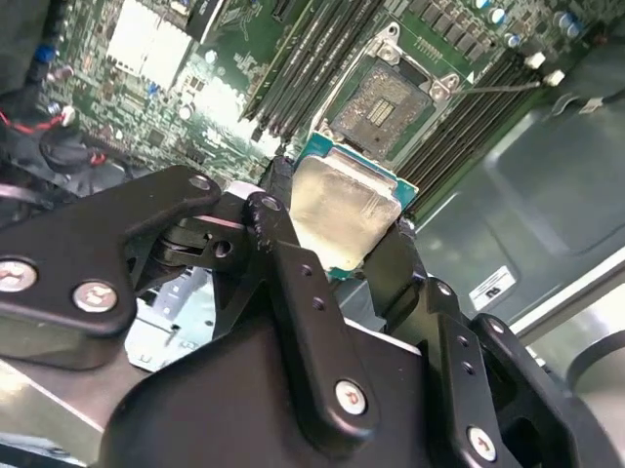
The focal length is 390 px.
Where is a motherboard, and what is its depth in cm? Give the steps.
Position in the image: (213, 87)
Edges: (42, 96), (540, 96)
Size in pixels = 540 - 42 = 498 px
Physical size ≈ 36.3 cm
Depth = focal length * physical size / size in pixels = 390 * 36.3 / 498 = 28.4 cm
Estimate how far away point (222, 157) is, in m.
0.31
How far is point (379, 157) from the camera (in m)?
0.30
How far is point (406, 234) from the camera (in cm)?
14.4
